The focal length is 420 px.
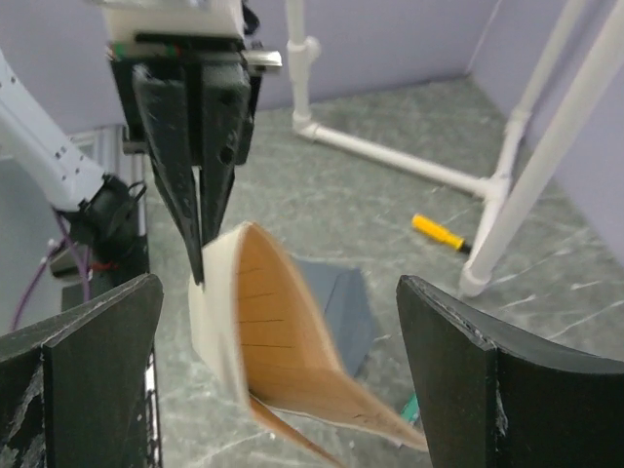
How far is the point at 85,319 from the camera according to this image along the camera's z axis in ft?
0.327

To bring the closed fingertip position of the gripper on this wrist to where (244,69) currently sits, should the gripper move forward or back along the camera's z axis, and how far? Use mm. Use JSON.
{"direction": "forward", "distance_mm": 46}

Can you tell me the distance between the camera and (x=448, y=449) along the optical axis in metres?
0.102

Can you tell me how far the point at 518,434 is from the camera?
7.1cm

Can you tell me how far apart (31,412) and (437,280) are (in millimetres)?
615

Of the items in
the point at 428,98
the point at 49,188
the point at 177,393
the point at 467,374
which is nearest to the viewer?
the point at 467,374

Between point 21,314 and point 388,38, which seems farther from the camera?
point 388,38

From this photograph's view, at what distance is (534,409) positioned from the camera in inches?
2.59

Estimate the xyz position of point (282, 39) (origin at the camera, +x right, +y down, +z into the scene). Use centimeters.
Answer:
(-5.5, -35.1, 75.9)

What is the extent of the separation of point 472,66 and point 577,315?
58.6 cm

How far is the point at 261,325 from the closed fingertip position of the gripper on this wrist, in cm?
3.2

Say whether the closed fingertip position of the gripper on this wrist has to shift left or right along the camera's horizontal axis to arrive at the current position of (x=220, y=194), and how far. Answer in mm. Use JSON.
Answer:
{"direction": "left", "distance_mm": 38}

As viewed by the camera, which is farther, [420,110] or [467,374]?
[420,110]

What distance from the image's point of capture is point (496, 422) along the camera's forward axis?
78mm

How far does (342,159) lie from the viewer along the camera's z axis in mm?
778

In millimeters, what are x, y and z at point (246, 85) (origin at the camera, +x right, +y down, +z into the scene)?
(-30, -68, 193)

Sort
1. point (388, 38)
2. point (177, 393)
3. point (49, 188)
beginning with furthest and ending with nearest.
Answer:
point (388, 38), point (177, 393), point (49, 188)

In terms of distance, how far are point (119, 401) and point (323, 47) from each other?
0.796m

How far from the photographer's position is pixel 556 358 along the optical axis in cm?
7.5

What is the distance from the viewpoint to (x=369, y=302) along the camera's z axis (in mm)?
618

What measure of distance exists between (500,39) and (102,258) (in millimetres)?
835

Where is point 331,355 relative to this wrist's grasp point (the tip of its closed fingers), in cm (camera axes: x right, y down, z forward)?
(1.9, 2.5, 0.2)

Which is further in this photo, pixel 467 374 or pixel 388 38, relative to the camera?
pixel 388 38

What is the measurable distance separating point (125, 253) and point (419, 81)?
70.4cm

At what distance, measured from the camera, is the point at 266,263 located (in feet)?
0.509

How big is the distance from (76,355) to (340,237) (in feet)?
1.966

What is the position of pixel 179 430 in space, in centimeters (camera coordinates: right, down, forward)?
(-16.3, 24.2, 51.4)
